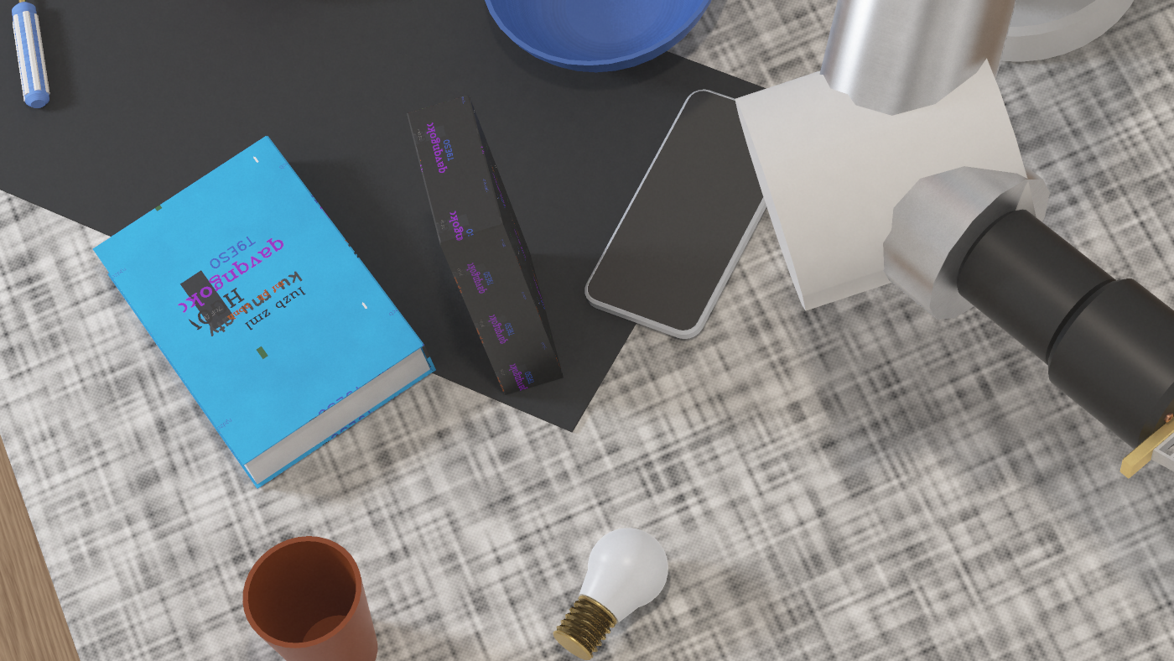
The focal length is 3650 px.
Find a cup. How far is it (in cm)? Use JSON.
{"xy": [310, 602], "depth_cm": 200.6}
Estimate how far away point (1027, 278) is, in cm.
172.6
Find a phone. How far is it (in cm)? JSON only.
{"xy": [683, 223], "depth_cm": 209.3}
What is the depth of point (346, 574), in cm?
197.2
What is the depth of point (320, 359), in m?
2.066
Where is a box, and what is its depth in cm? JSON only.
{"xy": [484, 244], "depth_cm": 192.9}
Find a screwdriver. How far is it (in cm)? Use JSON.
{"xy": [30, 54], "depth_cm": 222.2}
